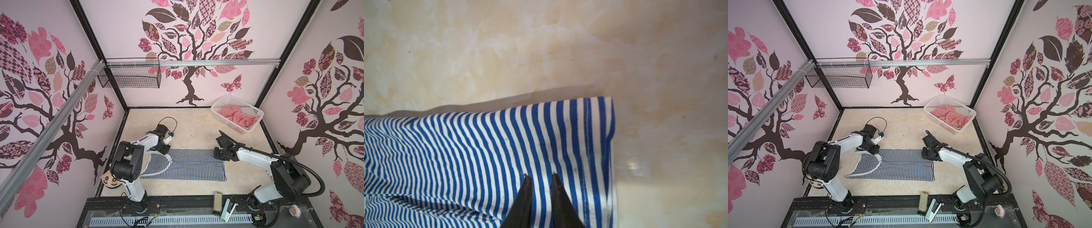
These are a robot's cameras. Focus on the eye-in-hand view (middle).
**Question:** How far must I push the gripper forward so the fingertips line up with the stitched hem at <586, 138>?
**Answer:** around 13 mm

**Question:** In the wrist camera image, what side-to-side and up-down translation aligns the tool tip with the stitched hem at <586, 138>?
**Answer:** right 34 mm, up 27 mm

